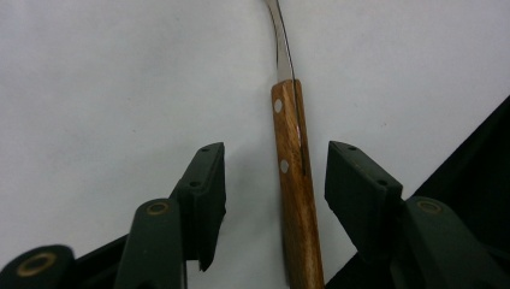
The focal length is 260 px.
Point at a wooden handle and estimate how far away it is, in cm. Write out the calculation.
Pixel: (303, 261)
Opposite edges: (281, 187), (312, 183)
Span in pixels = sqrt((312 - 281)**2 + (187 - 183)**2) = 31 px
True span ~ 1.4 cm
Distance from the camera = focal length * true span / span in pixels = 260 * 1.4 / 31 = 11.7 cm
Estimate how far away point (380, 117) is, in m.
0.13
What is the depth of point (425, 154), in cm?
13.0
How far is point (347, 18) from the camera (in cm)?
12.8
